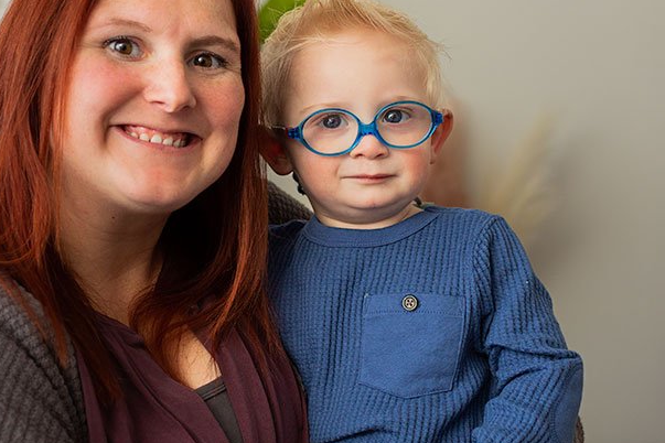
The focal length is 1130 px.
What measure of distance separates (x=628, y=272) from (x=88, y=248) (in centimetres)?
306

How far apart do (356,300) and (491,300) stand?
0.15 m

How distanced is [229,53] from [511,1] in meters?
2.60

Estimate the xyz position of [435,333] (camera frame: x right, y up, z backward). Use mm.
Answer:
(113, -124, -1292)

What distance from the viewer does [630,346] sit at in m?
4.07

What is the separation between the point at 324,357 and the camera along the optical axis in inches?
52.4

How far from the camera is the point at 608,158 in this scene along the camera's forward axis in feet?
12.9

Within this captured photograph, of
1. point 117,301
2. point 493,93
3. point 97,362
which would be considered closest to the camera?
point 97,362

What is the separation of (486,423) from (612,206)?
2817 mm

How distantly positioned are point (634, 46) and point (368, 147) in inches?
109

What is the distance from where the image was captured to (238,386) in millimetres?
1219

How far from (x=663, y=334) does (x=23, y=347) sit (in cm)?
344

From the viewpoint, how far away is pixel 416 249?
1363 millimetres

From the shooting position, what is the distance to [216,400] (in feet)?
3.96

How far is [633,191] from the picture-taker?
398 centimetres

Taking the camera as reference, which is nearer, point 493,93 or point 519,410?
point 519,410

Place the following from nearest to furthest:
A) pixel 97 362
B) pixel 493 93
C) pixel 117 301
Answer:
pixel 97 362 → pixel 117 301 → pixel 493 93

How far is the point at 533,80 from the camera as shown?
379 cm

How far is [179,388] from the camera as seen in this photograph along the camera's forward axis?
1.16 meters

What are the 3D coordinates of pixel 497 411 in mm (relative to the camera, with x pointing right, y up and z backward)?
(178, -205, -1266)

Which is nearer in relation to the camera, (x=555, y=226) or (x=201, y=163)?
(x=201, y=163)

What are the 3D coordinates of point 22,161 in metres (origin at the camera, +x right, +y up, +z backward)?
(-0.32, 0.06, -1.14)

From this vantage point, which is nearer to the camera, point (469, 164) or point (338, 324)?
point (338, 324)
